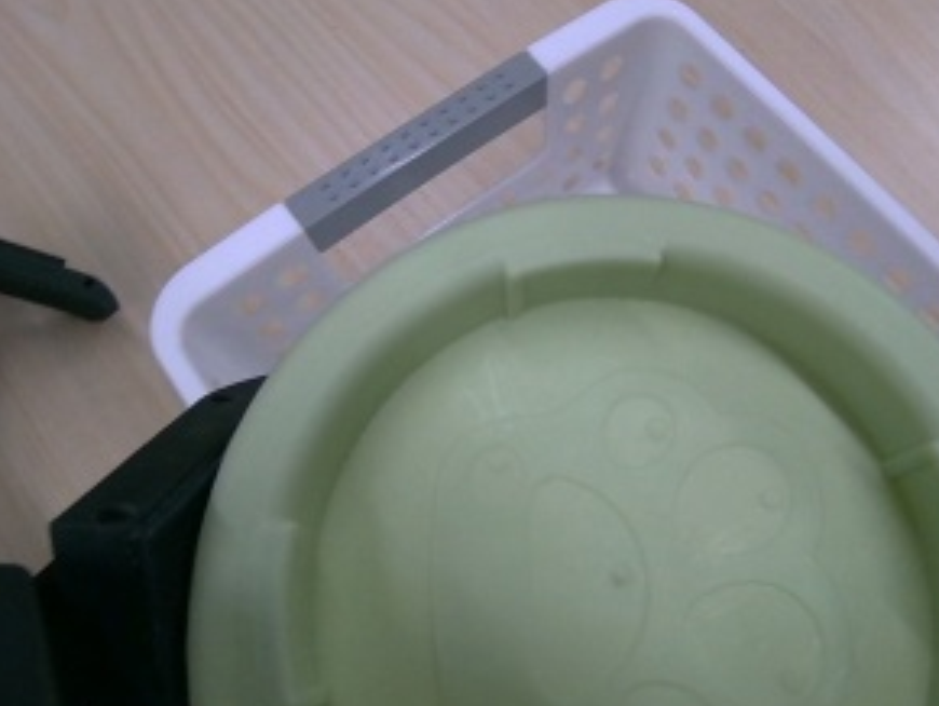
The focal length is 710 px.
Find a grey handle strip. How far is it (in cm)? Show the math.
Location: (412, 137)
Edges: (303, 226), (542, 70)
Size in the image = √((542 − 303)² + (226 − 70)²) = 285 px
True size ≈ 7.8 cm
Depth = focal length × true size / size in the image = 710 × 7.8 / 285 = 19.4 cm
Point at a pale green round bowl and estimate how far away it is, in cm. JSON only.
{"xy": [620, 458], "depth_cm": 7.3}
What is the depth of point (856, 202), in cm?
18.7
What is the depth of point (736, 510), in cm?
7.2
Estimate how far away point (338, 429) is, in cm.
7.1
